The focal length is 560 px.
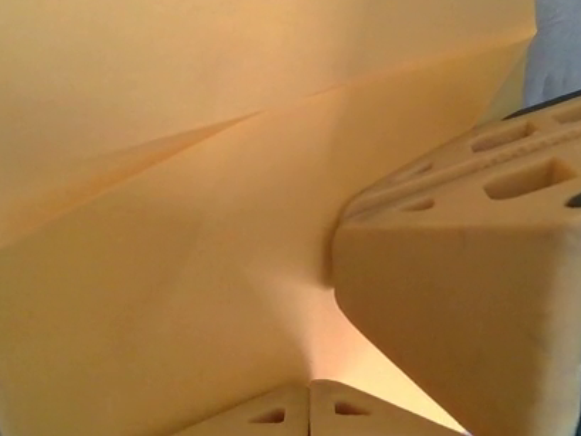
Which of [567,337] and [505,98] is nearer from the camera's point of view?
[567,337]

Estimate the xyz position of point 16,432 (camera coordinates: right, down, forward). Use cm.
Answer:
(-3.2, 2.5, 6.5)

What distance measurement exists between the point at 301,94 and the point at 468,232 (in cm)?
2.8

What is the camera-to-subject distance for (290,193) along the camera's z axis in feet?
0.252

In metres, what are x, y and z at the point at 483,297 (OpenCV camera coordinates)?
(0.022, 0.009, 0.062)

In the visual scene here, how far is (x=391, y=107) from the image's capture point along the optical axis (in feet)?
0.273

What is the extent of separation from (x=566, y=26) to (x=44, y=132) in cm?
9.8

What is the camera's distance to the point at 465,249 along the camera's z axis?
2.47 inches

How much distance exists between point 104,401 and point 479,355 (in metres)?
0.046

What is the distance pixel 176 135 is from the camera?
0.210ft

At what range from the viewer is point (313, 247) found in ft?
0.271

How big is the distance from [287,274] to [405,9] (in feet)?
0.138

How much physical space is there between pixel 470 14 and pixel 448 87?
0.012 m

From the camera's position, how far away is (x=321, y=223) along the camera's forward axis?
0.270 ft

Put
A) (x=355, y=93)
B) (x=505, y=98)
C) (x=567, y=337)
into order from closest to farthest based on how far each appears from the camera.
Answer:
1. (x=567, y=337)
2. (x=355, y=93)
3. (x=505, y=98)

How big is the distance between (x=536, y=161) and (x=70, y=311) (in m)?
0.060

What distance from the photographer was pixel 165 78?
0.061 metres

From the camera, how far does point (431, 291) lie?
0.226 ft

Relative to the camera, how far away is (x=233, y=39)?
0.211 feet

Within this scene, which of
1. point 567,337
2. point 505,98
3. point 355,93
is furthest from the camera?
point 505,98

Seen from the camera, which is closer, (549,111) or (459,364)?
(459,364)

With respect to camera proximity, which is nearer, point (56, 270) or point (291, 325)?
point (56, 270)

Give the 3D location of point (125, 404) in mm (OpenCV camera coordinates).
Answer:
(-21, 24, 72)
